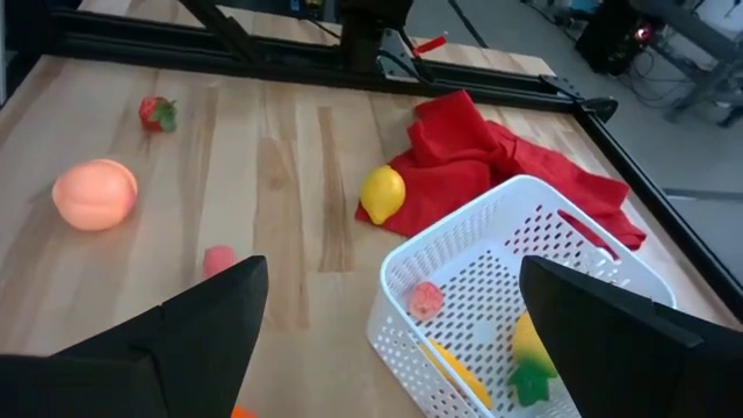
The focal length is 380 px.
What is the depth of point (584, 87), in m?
2.73
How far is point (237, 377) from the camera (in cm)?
8.7
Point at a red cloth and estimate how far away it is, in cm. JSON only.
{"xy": [468, 155], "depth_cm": 41.4}
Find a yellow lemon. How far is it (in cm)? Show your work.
Location: (383, 191)
Edge pixels: (363, 206), (402, 180)
Size in the image = sqrt((402 - 363)**2 + (206 - 180)**2) = 47 px
Physical size ~ 4.4 cm
Distance from the camera = focal length * physical size / size in the image = 380 * 4.4 / 47 = 35.6 cm
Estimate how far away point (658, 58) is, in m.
3.11
